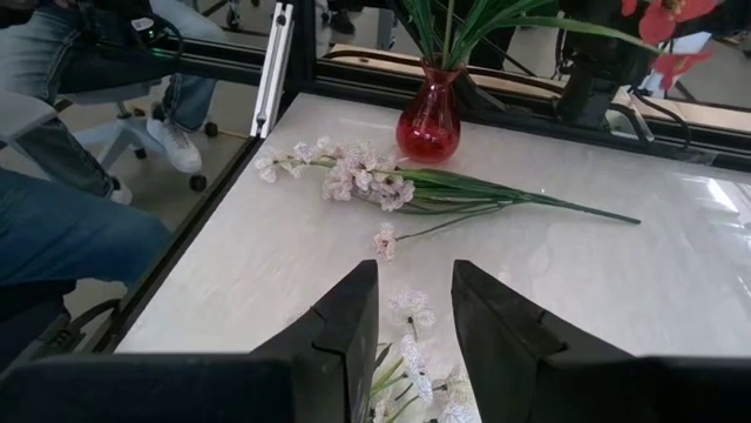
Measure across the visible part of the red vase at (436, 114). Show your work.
Physical span: about 5.5 cm
Endpoints: (407, 108), (459, 120)
Span in the image = sqrt((459 - 407)^2 + (120 - 108)^2) = 53 px
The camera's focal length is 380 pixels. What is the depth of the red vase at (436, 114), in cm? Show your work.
Depth = focal length * physical span / span in the image = 380 * 5.5 / 53 = 39.4 cm
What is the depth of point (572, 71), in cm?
44.7
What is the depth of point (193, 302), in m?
0.269
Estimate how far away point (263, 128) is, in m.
0.417
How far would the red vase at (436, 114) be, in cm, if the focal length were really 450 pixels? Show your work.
Depth = focal length * physical span / span in the image = 450 * 5.5 / 53 = 46.7 cm
